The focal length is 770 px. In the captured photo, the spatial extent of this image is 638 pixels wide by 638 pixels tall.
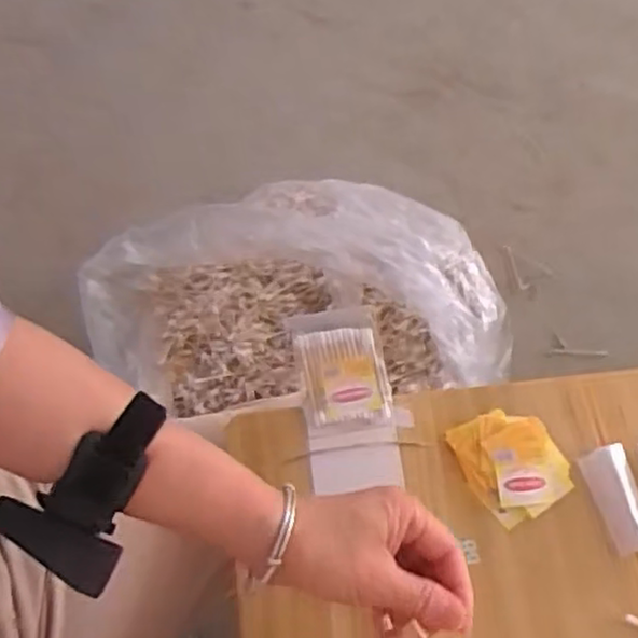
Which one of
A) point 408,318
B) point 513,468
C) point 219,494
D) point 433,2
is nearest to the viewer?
point 219,494

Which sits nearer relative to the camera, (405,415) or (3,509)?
(3,509)

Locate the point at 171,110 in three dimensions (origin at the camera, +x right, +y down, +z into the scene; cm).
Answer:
(-26.9, -38.1, 139.8)

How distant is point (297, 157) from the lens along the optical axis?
1.29 metres

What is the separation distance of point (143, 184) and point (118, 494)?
112.0 cm

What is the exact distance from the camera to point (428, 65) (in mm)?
1337

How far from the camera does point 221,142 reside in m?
1.36

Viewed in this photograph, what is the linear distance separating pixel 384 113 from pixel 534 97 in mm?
239

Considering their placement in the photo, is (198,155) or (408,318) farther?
(198,155)

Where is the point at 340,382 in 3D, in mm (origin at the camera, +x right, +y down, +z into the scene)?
(15, 44, 543)

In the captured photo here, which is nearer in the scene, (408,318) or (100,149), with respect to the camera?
(408,318)

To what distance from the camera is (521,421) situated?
525 millimetres

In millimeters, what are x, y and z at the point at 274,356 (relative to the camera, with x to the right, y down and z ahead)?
(-54, 45, 930)

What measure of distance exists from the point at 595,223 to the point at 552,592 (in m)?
0.77

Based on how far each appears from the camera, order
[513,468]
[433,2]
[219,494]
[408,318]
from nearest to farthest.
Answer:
1. [219,494]
2. [513,468]
3. [408,318]
4. [433,2]

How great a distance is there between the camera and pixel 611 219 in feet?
3.76

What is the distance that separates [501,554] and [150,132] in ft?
3.67

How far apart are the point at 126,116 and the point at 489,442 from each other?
110.4 centimetres

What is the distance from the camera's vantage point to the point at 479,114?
1226 mm

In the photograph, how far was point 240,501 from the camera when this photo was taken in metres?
0.39

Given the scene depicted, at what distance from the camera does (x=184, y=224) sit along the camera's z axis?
38.36 inches

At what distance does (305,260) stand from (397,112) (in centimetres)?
41.4

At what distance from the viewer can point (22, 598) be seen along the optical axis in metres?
0.47
